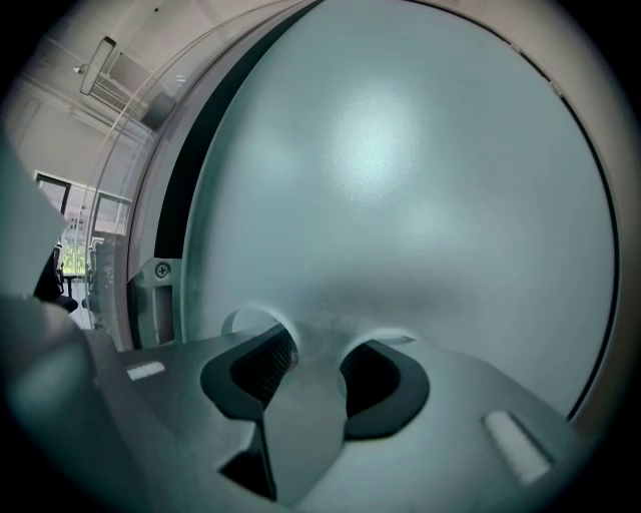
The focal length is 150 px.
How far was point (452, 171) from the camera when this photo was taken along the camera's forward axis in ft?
0.290
